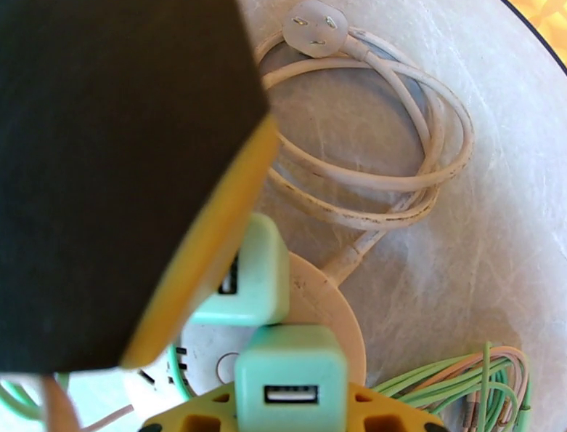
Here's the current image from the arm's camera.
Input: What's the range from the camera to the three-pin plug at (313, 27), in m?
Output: Somewhere near 0.142 meters.
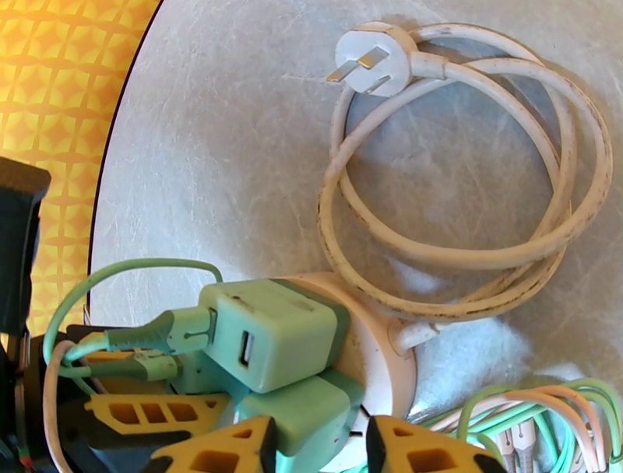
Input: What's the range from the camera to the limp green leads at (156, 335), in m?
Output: Somewhere near 0.097 meters.
